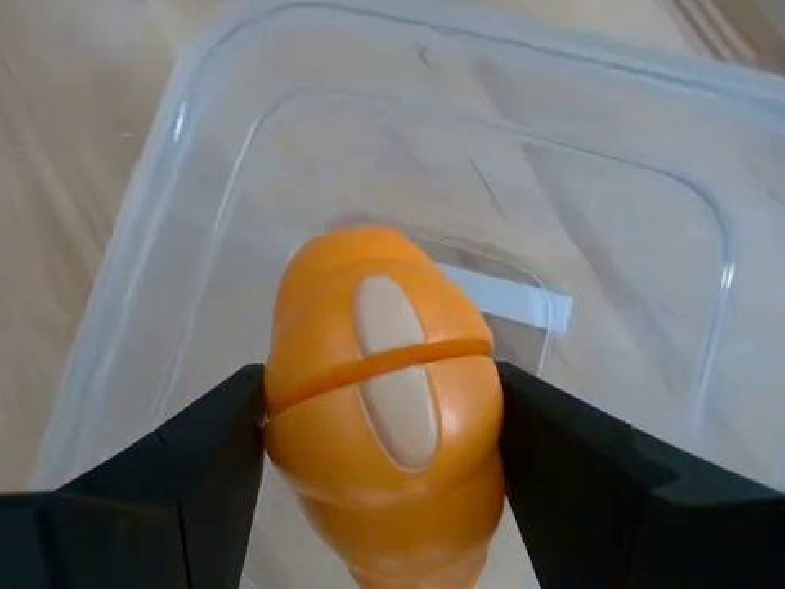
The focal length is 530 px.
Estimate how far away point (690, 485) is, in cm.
5.9
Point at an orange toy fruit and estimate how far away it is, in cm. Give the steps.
Position in the image: (381, 383)
Endpoints: (267, 407), (501, 407)
Size in the image = 501 − 267 = 234 px
Actual size ≈ 3.8 cm
Distance = focal length × actual size / size in the image = 530 × 3.8 / 234 = 8.6 cm
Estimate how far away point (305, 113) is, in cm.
18.2
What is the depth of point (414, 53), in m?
0.181
